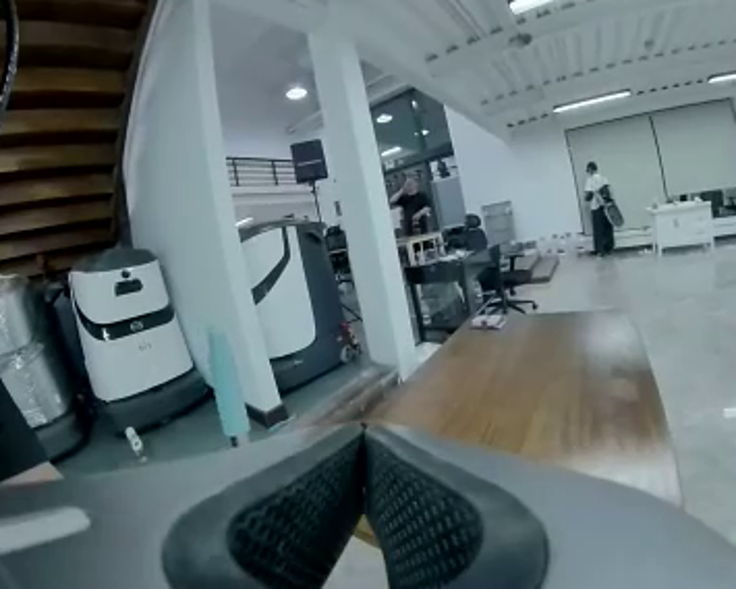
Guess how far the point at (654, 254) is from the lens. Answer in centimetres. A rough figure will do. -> 407 centimetres
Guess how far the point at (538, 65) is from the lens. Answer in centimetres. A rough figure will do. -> 298 centimetres
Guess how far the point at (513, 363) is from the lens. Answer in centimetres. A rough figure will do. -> 79 centimetres
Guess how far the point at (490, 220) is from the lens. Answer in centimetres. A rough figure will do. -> 542 centimetres
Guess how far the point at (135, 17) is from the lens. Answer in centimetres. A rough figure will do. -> 112 centimetres
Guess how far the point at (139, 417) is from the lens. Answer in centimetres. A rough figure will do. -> 149 centimetres
